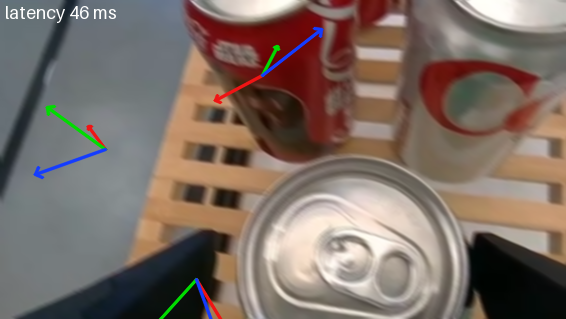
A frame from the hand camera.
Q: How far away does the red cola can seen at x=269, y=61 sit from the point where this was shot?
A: Roughly 13.7 cm.
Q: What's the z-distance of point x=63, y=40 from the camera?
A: About 172.9 cm.
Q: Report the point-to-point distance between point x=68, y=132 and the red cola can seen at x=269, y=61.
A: Just about 162.8 cm.
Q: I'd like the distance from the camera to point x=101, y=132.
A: About 151.4 cm.
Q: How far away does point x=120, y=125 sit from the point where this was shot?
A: Approximately 151.1 cm.
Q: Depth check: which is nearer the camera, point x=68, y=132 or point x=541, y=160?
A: It looks like point x=541, y=160 is nearer.
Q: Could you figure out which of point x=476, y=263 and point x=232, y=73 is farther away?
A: The more distant is point x=232, y=73.
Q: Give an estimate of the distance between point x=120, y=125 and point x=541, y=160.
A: Best guess: 150.9 cm.
